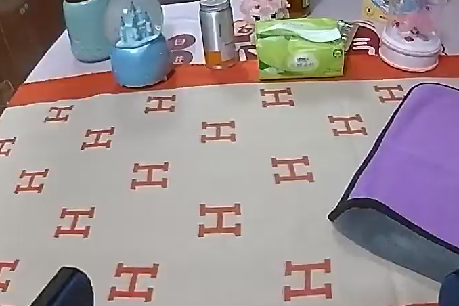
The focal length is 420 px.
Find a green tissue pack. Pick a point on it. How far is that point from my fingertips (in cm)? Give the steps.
Where the fingertips would meet: at (260, 262), depth ~ 13.1 cm
Green tissue pack: at (302, 48), depth ~ 61.2 cm
Ahead = object depth - fingertip depth = 61.2 - 13.1 = 48.1 cm
Right of the fingertips ~ 6.2 cm
Down from the fingertips ~ -19.4 cm
Straight-line distance = sqrt(ahead**2 + right**2 + down**2) = sqrt(48.1**2 + 6.2**2 + (-19.4)**2) = 52.2 cm
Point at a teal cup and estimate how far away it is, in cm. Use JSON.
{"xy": [88, 20], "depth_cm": 67.2}
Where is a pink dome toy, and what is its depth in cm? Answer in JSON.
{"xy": [412, 20], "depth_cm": 62.4}
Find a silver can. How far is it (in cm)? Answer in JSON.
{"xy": [216, 30], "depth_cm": 64.3}
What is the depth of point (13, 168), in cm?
53.1
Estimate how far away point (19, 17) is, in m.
0.982
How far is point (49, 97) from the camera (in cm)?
65.9
